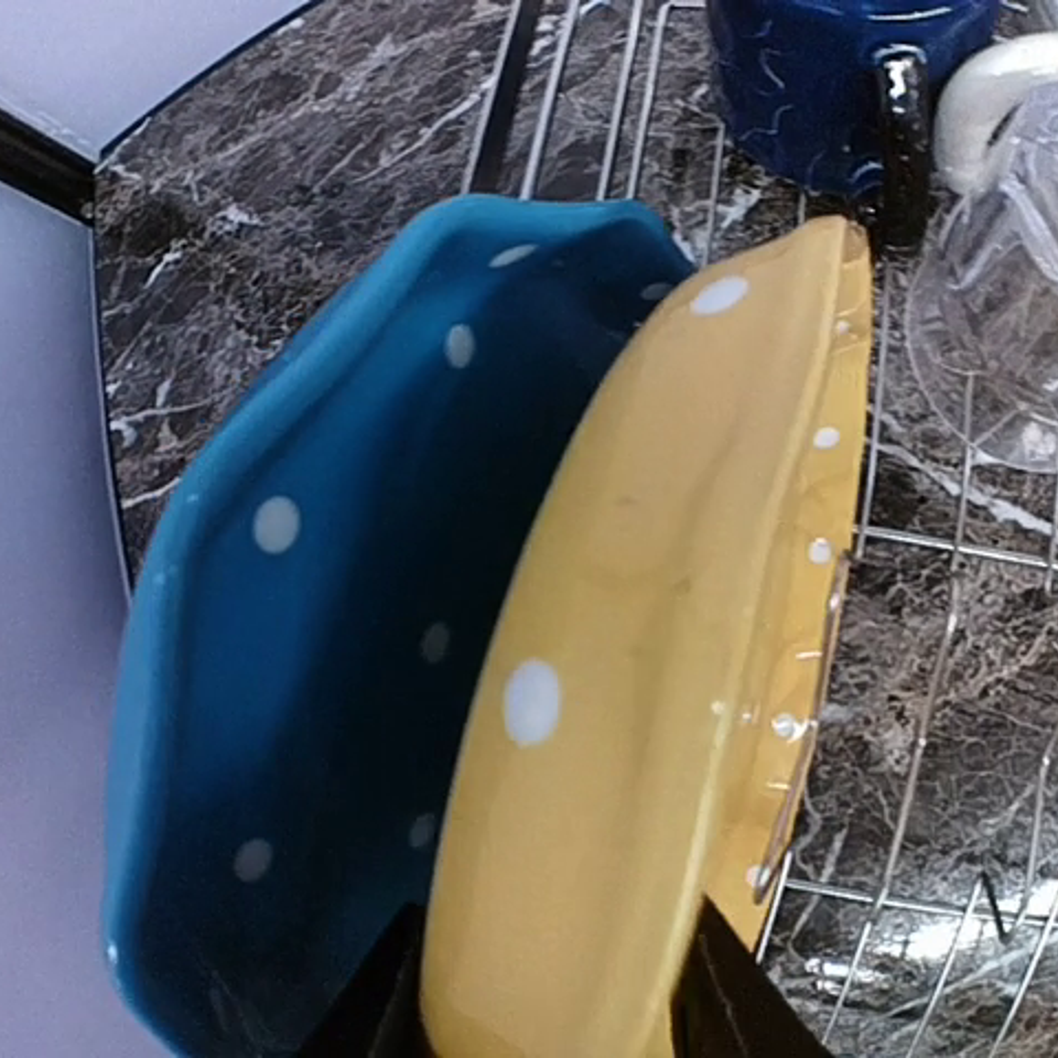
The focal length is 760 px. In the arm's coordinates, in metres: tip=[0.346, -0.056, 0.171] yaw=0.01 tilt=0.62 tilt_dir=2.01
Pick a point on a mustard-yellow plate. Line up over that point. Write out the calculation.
Mustard-yellow plate: at (638, 737)
Going straight down, the gripper lands at: (557, 932)
Error right in the picture ~ 0.015 m
Error up in the picture ~ 0.032 m
Picture right, in the arm's axes = (cos(yaw), sin(yaw)) = (cos(0.01), sin(0.01)) = (1.000, 0.010)
Picture up, in the arm's axes = (-sin(yaw), cos(yaw)) = (-0.010, 1.000)
Move = error right * picture right + error up * picture up = 0.015 * (1.000, 0.010) + 0.032 * (-0.010, 1.000) = (0.015, 0.032) m
New position = tip + move = (0.346, -0.056) + (0.015, 0.032) = (0.361, -0.024) m
Distance to move = sqrt(0.015**2 + 0.032**2) = 0.035 m
Lined up already (within 0.02 m)? 0.035 >= 0.02, so no
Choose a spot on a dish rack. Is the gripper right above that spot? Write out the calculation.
Dish rack: at (1021, 869)
Going straight down, the gripper lands at: (557, 932)
Error right in the picture ~ 0.117 m
Error up in the picture ~ -0.047 m (measured in the arm's xy plane; from this camera angle, the point appears above the landing spot)
Picture right, in the arm's axes = (cos(yaw), sin(yaw)) = (cos(0.01), sin(0.01)) = (1.000, 0.010)
Picture up, in the arm's axes = (-sin(yaw), cos(yaw)) = (-0.010, 1.000)
Move = error right * picture right + error up * picture up = 0.117 * (1.000, 0.010) + (-0.047) * (-0.010, 1.000) = (0.117, -0.046) m
New position = tip + move = (0.346, -0.056) + (0.117, -0.046) = (0.463, -0.102) m
Distance to move = sqrt(0.117**2 + (-0.046)**2) = 0.126 m
Lined up (within 0.02 m)? 0.126 >= 0.02, so no
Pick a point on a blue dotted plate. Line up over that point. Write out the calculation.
Blue dotted plate: at (329, 567)
Going straight down, the gripper lands at: (557, 932)
Error right in the picture ~ -0.029 m
Error up in the picture ~ 0.050 m
Picture right, in the arm's axes = (cos(yaw), sin(yaw)) = (cos(0.01), sin(0.01)) = (1.000, 0.010)
Picture up, in the arm's axes = (-sin(yaw), cos(yaw)) = (-0.010, 1.000)
Move = error right * picture right + error up * picture up = -0.029 * (1.000, 0.010) + 0.050 * (-0.010, 1.000) = (-0.030, 0.050) m
New position = tip + move = (0.346, -0.056) + (-0.030, 0.050) = (0.316, -0.006) m
Distance to move = sqrt((-0.030)**2 + 0.050**2) = 0.058 m
Lined up already (within 0.02 m)? 0.058 >= 0.02, so no
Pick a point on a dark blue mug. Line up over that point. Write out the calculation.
Dark blue mug: at (829, 82)
Going straight down, the gripper lands at: (557, 932)
Error right in the picture ~ 0.059 m
Error up in the picture ~ 0.177 m
Picture right, in the arm's axes = (cos(yaw), sin(yaw)) = (cos(0.01), sin(0.01)) = (1.000, 0.010)
Picture up, in the arm's axes = (-sin(yaw), cos(yaw)) = (-0.010, 1.000)
Move = error right * picture right + error up * picture up = 0.059 * (1.000, 0.010) + 0.177 * (-0.010, 1.000) = (0.057, 0.178) m
New position = tip + move = (0.346, -0.056) + (0.057, 0.178) = (0.403, 0.122) m
Distance to move = sqrt(0.057**2 + 0.178**2) = 0.187 m
Lined up already (within 0.02 m)? 0.187 >= 0.02, so no
